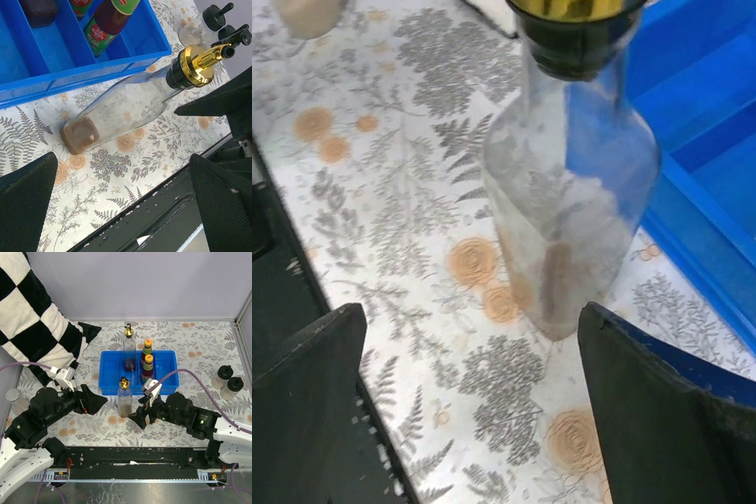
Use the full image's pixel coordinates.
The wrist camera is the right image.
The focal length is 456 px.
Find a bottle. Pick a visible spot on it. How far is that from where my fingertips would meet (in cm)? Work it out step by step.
Where the fingertips would meet: at (469, 313), depth ≈ 14.9 cm
Bottle: at (568, 201), depth ≈ 14.8 cm
Forward = object depth - fingertip depth = 14.8 - 14.9 = -0.1 cm
Right of the fingertips ≈ 3.2 cm
Down from the fingertips ≈ -3.7 cm
Total distance = √(forward² + right² + down²) = √((-0.1)² + 3.2² + (-3.7)²) = 4.9 cm
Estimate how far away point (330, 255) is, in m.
0.374
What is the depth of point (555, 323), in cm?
28.4
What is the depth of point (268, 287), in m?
0.369
